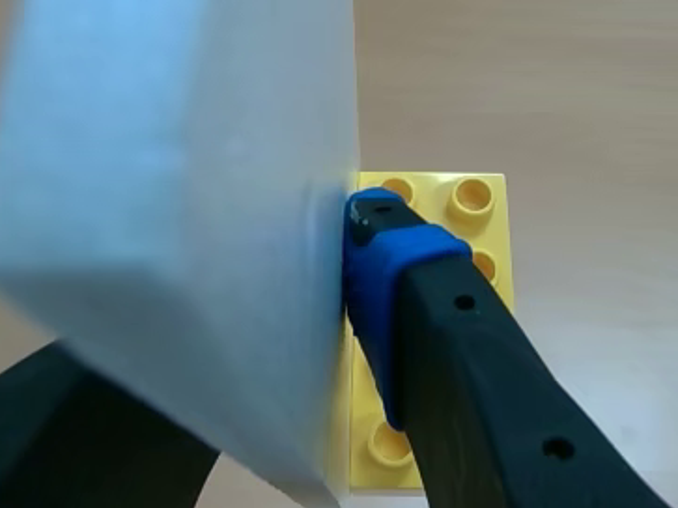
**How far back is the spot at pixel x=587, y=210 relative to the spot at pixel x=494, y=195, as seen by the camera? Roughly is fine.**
Approx. 8 inches.

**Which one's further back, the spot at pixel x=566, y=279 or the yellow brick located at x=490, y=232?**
The spot at pixel x=566, y=279.

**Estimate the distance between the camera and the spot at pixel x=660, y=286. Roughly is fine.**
Approx. 13 inches.

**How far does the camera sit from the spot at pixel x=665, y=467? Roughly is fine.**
Approx. 11 inches.

